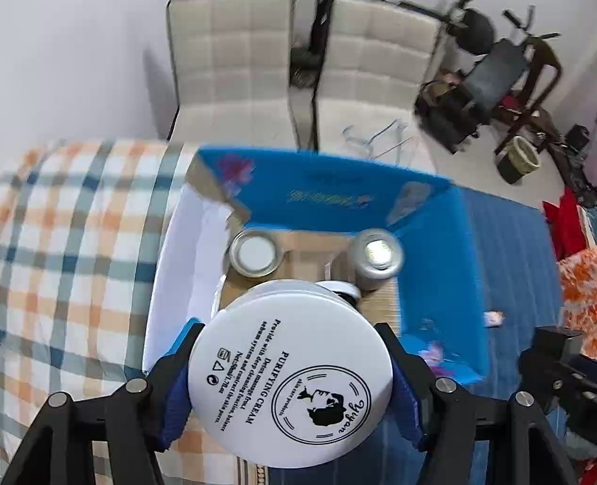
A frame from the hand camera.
**Question:** Quick one: depth of point (451, 368), in cm?
**Answer:** 26.3

**Question:** Camera-to-point (457, 30) range, in cm?
**Answer:** 122.4

**Question:** Which object, point (336, 284) or the white cream jar @ (292, 373), has more distance to the camera?
**Answer:** point (336, 284)

